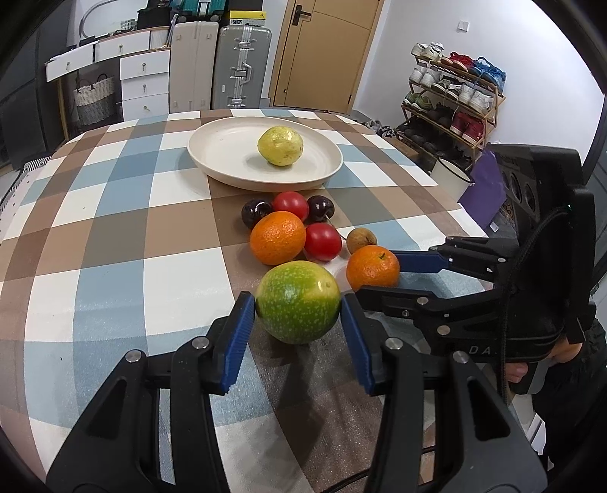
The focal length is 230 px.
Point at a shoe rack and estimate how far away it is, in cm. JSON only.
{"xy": [462, 74], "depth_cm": 90.1}
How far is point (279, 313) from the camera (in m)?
0.11
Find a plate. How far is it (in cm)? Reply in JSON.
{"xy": [222, 148], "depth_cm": 28.6}
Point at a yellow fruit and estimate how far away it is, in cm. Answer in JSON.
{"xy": [281, 144], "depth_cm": 24.5}
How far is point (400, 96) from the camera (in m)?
1.62
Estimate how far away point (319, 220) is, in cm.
22.1
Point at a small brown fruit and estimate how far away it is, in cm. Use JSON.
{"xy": [359, 237], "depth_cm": 19.0}
